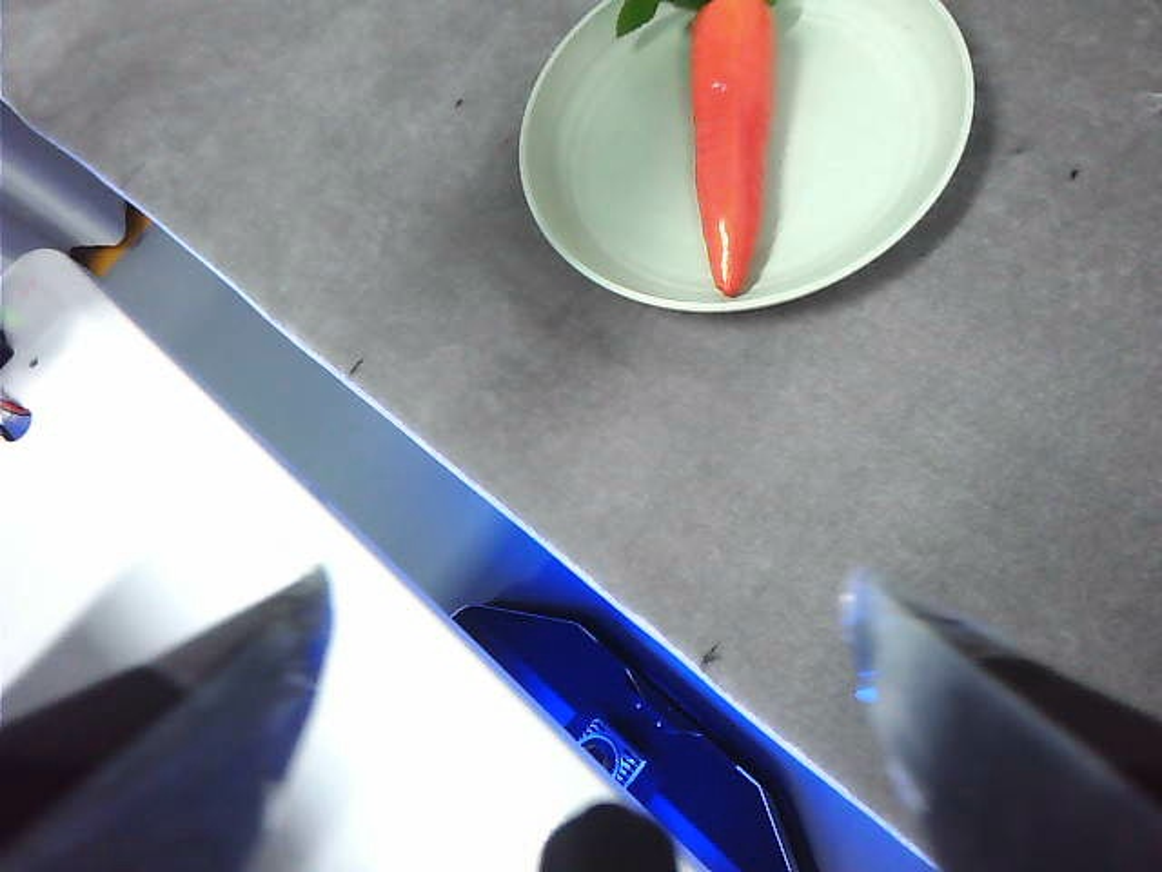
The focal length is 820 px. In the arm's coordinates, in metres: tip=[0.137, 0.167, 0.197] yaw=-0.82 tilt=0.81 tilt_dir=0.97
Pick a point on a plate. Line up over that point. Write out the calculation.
Plate: at (874, 100)
Going straight down, the gripper lands at: (707, 706)
Gap right in the image: about 0.090 m
Gap up in the image: about 0.256 m
Image right, in the arm's axes = (cos(yaw), sin(yaw)) = (cos(-0.82), sin(-0.82)) = (0.682, -0.731)
Image up, in the arm's axes = (-sin(yaw), cos(yaw)) = (0.731, 0.682)
Move = gap right * image right + gap up * image up = 0.090 * (0.682, -0.731) + 0.256 * (0.731, 0.682) = (0.249, 0.109) m
Goal = tip + move = (0.137, 0.167) + (0.249, 0.109) = (0.386, 0.276) m
Length of the move = sqrt(0.249^2 + 0.109^2) = 0.272 m
Lined up before the move (within 0.02 m)? 0.272 >= 0.02, so no
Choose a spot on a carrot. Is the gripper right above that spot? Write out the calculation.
Carrot: at (732, 49)
Going straight down, the gripper lands at: (707, 706)
Gap right in the image: about 0.030 m
Gap up in the image: about 0.266 m
Image right, in the arm's axes = (cos(yaw), sin(yaw)) = (cos(-0.82), sin(-0.82)) = (0.682, -0.731)
Image up, in the arm's axes = (-sin(yaw), cos(yaw)) = (0.731, 0.682)
Move = gap right * image right + gap up * image up = 0.030 * (0.682, -0.731) + 0.266 * (0.731, 0.682) = (0.215, 0.159) m
Goal = tip + move = (0.137, 0.167) + (0.215, 0.159) = (0.352, 0.326) m
Length of the move = sqrt(0.215^2 + 0.159^2) = 0.267 m
Lined up (within 0.02 m)? 0.267 >= 0.02, so no
